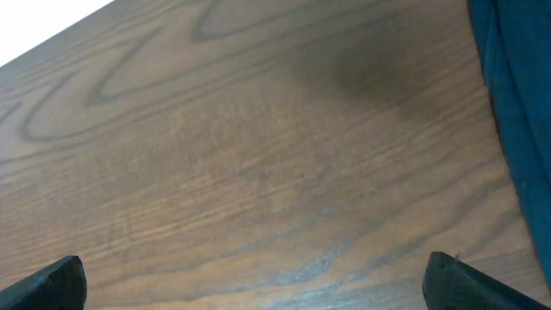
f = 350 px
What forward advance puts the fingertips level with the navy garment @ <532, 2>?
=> Looking down the gripper's axis, the fingertips are behind the navy garment @ <532, 2> by 18.5 centimeters.
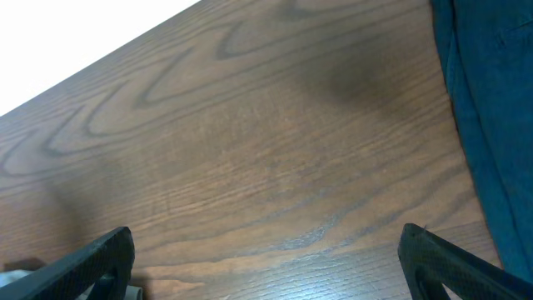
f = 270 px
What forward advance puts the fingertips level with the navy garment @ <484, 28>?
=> Looking down the gripper's axis, the fingertips are behind the navy garment @ <484, 28> by 18.5 centimeters.
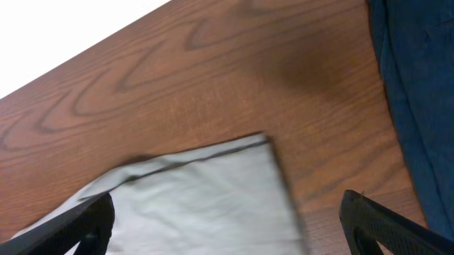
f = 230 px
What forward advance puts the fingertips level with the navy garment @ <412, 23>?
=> Looking down the gripper's axis, the fingertips are behind the navy garment @ <412, 23> by 18.6 centimeters.
